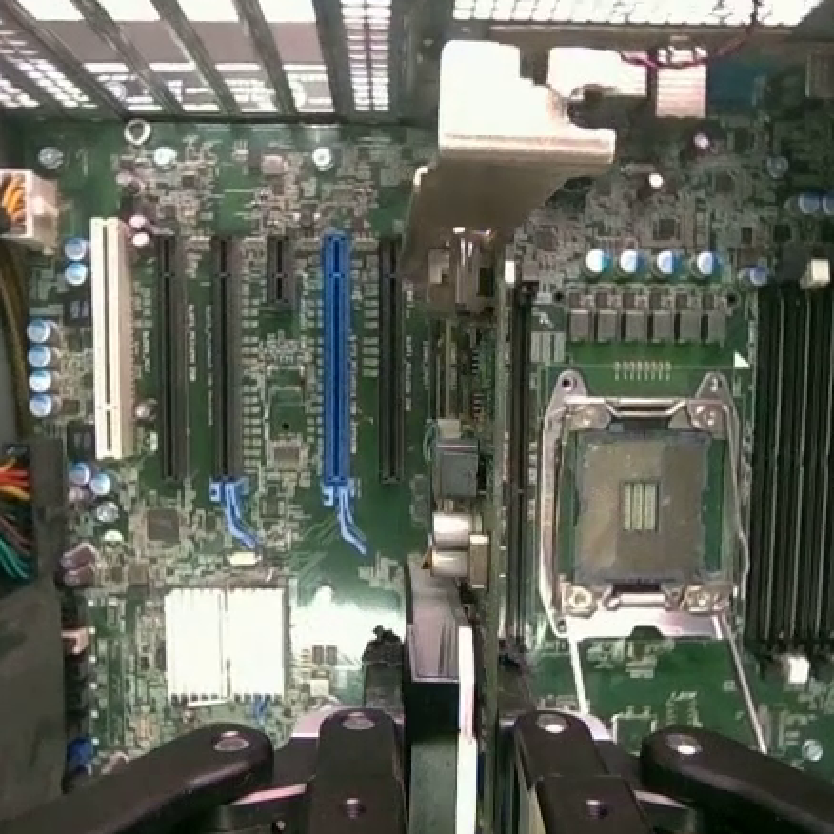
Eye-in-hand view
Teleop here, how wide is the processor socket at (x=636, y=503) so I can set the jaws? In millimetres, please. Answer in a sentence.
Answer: The span of the processor socket at (x=636, y=503) from edge to edge is 78 millimetres.
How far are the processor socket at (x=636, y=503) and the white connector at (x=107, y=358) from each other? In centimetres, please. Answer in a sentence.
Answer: Taking depth into account, the processor socket at (x=636, y=503) and the white connector at (x=107, y=358) are 20.5 centimetres apart.
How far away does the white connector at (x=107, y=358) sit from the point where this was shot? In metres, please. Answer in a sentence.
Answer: Along the camera's viewing axis, the white connector at (x=107, y=358) is 0.270 metres out.
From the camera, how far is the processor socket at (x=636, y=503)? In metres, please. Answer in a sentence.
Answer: The processor socket at (x=636, y=503) has a depth from the camera of 0.288 metres.
